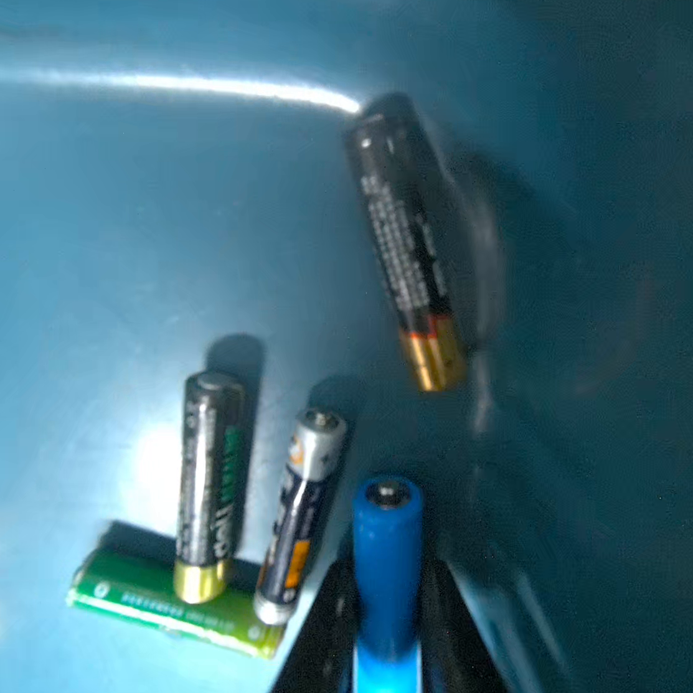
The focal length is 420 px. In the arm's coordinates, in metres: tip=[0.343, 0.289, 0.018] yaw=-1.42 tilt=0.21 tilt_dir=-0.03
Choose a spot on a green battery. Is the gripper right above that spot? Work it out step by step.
Green battery: at (174, 602)
Where the gripper would land: (370, 588)
Offset right in the picture ≈ -0.040 m
Offset up in the picture ≈ 0.005 m, after correcting for the viewing angle (in raw pixels, the point is below the landing spot)
Picture right, in the arm's axes = (cos(yaw), sin(yaw)) = (cos(-1.42), sin(-1.42)) = (0.150, -0.989)
Picture up, in the arm's axes = (-sin(yaw), cos(yaw)) = (0.989, 0.150)
Move = offset right × picture right + offset up × picture up = -0.040 × (0.150, -0.989) + 0.005 × (0.989, 0.150) = (-0.001, 0.040) m
New position = tip + move = (0.343, 0.289) + (-0.001, 0.040) = (0.342, 0.329) m
Distance to move = √((-0.001)² + 0.040²) = 0.040 m
Lined up (within 0.02 m)? 0.040 ≥ 0.02, so no
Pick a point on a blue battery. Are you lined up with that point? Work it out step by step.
Blue battery: at (386, 537)
Where the gripper would land: (370, 588)
Offset right in the picture ≈ 0.002 m
Offset up in the picture ≈ 0.023 m
Picture right, in the arm's axes = (cos(yaw), sin(yaw)) = (cos(-1.42), sin(-1.42)) = (0.150, -0.989)
Picture up, in the arm's axes = (-sin(yaw), cos(yaw)) = (0.989, 0.150)
Move = offset right × picture right + offset up × picture up = 0.002 × (0.150, -0.989) + 0.023 × (0.989, 0.150) = (0.023, 0.001) m
New position = tip + move = (0.343, 0.289) + (0.023, 0.001) = (0.366, 0.290) m
Distance to move = √(0.023² + 0.001²) = 0.023 m
Lined up (within 0.02 m)? 0.023 ≥ 0.02, so no
